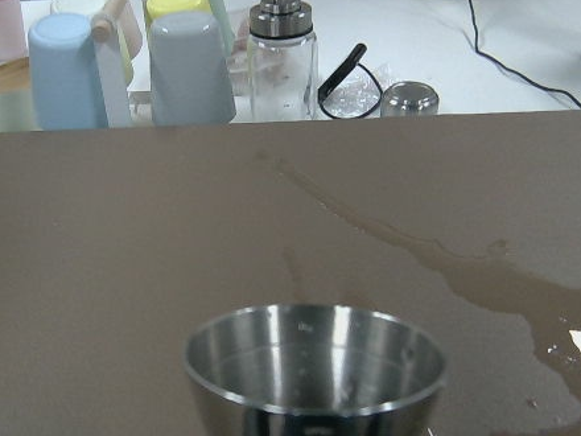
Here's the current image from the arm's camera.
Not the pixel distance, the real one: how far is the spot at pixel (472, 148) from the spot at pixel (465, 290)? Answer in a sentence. The direct distance between the spot at pixel (472, 148) and the spot at pixel (465, 290) works out to 0.147 meters.
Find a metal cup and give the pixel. (317, 416)
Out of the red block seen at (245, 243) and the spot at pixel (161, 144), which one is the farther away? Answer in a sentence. This image doesn't seem to have a red block in it.
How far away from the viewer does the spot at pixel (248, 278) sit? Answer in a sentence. From the viewpoint of this photo, the spot at pixel (248, 278) is 0.332 meters away.
